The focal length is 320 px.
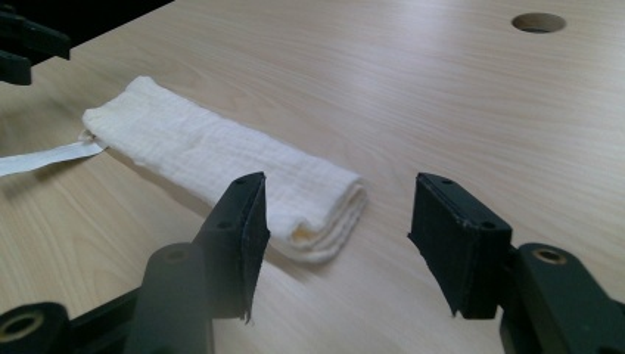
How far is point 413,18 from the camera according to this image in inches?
15.22

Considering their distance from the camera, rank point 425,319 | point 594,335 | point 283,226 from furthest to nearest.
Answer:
point 283,226, point 425,319, point 594,335

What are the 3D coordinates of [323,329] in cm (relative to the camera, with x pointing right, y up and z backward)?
(0.6, -7.8, -16.4)

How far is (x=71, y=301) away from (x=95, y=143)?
6.59 inches

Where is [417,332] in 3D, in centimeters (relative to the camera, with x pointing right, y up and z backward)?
(5.2, -7.6, -15.6)

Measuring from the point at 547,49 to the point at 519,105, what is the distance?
0.098 meters

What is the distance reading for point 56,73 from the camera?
44.6 centimetres

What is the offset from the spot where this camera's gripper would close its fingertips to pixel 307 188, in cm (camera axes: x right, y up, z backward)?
(-1.2, -0.1, -9.5)

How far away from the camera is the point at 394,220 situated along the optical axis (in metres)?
0.201

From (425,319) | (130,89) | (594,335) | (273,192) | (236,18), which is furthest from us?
(236,18)

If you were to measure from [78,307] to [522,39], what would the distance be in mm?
435

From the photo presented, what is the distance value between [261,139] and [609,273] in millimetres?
221

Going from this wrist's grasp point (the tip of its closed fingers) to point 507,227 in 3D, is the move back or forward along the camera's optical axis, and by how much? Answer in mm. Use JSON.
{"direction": "back", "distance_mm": 44}

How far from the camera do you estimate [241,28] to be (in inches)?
17.43

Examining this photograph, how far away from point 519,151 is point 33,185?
1.303ft

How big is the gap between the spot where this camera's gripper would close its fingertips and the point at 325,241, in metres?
0.084

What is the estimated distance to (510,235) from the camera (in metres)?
0.069

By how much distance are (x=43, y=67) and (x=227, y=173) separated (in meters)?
0.441

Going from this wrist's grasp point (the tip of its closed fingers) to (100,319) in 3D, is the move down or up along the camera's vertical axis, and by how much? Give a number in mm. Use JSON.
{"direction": "down", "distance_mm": 21}

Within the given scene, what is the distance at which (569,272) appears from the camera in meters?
0.061

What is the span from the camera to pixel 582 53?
0.290 metres

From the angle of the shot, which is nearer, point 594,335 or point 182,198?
point 594,335

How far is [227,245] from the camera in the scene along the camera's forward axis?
0.071 m

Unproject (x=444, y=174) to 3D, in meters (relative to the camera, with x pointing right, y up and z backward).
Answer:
(0.091, 0.001, -0.220)

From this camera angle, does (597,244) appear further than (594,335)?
Yes

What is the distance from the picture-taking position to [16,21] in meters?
0.304

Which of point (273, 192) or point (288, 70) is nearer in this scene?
point (273, 192)
